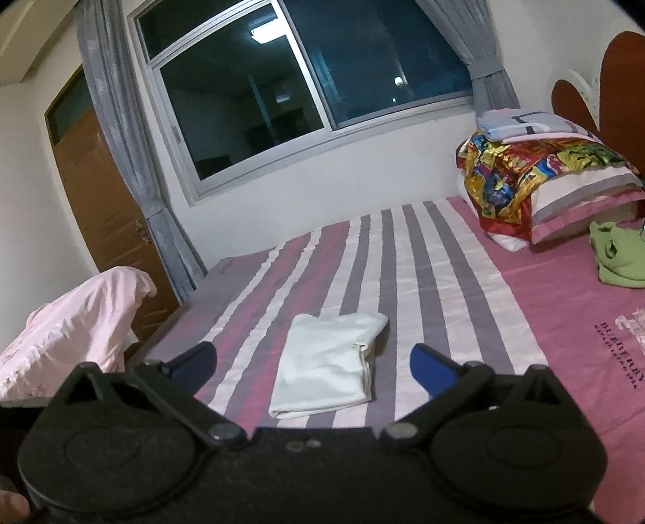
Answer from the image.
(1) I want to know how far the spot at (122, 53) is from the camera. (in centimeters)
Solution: roughly 117.7 cm
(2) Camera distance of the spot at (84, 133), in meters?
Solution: roughly 1.519 m
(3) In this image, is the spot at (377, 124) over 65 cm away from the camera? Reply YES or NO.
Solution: YES
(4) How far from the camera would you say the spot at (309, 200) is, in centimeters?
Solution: roughly 148.4 cm
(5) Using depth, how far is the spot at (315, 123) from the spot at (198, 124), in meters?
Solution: roughly 0.698 m
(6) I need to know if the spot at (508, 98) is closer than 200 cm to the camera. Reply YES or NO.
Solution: YES
